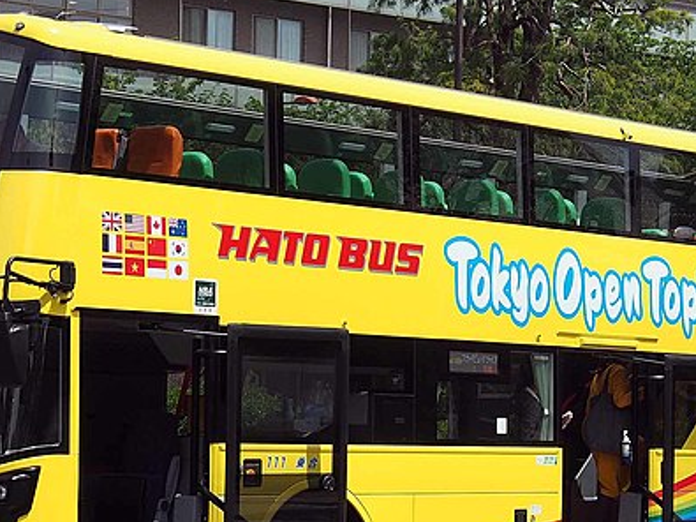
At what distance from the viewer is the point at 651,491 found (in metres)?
19.3

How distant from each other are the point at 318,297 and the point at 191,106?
5.63ft

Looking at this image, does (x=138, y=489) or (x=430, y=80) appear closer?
(x=138, y=489)

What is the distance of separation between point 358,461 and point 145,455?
62.2 inches

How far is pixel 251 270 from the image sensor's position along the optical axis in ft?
51.4

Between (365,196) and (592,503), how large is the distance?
4092 millimetres

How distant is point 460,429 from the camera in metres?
17.3

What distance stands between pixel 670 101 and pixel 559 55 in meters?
3.15

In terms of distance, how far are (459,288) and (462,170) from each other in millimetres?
945

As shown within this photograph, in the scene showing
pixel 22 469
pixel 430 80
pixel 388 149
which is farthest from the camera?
pixel 430 80

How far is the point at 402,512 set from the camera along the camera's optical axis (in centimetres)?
1676

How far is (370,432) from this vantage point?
54.4 feet

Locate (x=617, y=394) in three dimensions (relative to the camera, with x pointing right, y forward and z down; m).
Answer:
(2.31, 19.35, 1.14)

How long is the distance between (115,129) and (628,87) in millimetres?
27697

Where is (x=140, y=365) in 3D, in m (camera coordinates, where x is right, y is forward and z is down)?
(-1.47, 15.97, 0.74)

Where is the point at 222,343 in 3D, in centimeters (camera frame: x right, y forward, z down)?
(-86, 1553, 56)

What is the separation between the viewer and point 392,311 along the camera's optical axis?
16.7 meters

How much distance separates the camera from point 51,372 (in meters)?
14.4

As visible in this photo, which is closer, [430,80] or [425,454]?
[425,454]

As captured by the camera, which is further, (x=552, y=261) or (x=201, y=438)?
(x=552, y=261)

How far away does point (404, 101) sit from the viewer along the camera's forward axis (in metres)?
17.1

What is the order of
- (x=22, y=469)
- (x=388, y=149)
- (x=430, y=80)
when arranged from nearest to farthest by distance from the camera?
(x=22, y=469), (x=388, y=149), (x=430, y=80)

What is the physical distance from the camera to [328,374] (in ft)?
52.8
